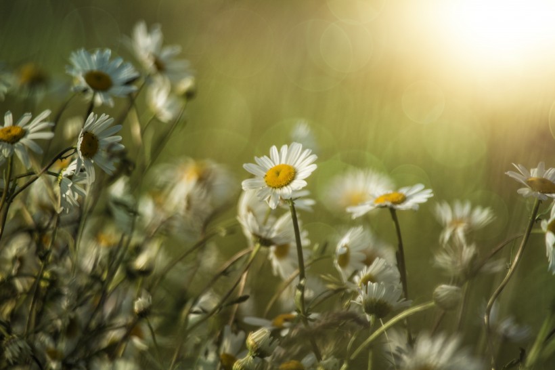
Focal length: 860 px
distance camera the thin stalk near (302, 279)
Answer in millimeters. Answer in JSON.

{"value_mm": 421}

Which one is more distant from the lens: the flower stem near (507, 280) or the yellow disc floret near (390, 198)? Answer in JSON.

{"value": "yellow disc floret"}

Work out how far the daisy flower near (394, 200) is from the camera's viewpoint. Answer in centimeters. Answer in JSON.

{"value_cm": 47.2}

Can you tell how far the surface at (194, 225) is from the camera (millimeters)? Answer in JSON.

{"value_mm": 583}

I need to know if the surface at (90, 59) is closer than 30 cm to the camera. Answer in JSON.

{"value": false}

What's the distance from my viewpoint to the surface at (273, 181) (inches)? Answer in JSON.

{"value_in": 17.9}

